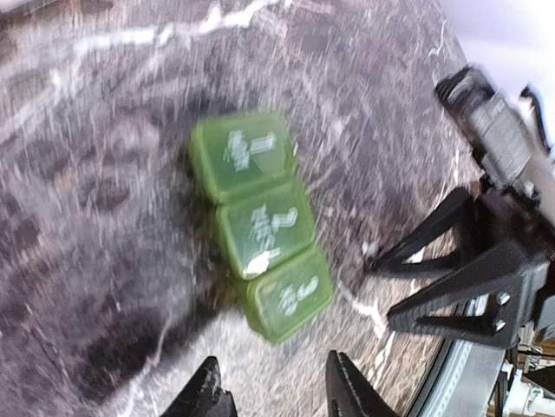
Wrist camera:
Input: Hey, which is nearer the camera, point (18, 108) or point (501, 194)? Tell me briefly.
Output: Point (18, 108).
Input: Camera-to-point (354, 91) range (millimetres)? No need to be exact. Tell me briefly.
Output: Looks like 186 millimetres.
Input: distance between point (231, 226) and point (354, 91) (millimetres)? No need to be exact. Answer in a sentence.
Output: I'd say 139 millimetres.
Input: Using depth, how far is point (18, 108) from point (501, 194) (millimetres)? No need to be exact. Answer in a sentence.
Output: I'd say 242 millimetres.
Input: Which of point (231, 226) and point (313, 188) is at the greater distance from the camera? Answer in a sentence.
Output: Point (313, 188), it's more distant.
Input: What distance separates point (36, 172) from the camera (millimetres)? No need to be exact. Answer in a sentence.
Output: It's about 83 millimetres away.
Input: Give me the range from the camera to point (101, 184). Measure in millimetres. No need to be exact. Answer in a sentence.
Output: The camera is 97 millimetres from point (101, 184).
